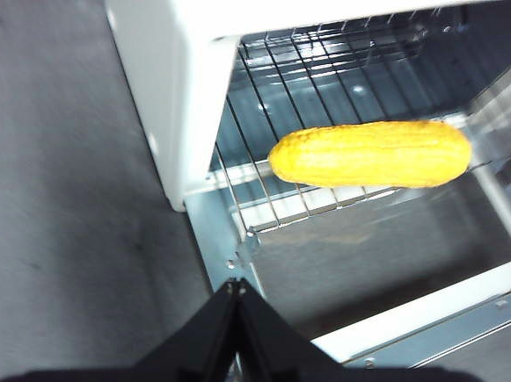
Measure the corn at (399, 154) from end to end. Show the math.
True size ≈ 13.1 cm
Edge pixels: (269, 154), (470, 154)
Size in the image = 470 - 269 = 201 px
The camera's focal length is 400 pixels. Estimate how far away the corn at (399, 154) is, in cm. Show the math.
Distance = focal length * true size / size in the image = 400 * 13.1 / 201 = 26.1 cm
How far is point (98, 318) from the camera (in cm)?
29.0
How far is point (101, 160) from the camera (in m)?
0.34
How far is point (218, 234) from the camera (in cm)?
28.7
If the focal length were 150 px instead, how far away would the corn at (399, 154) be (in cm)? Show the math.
Distance = focal length * true size / size in the image = 150 * 13.1 / 201 = 9.8 cm
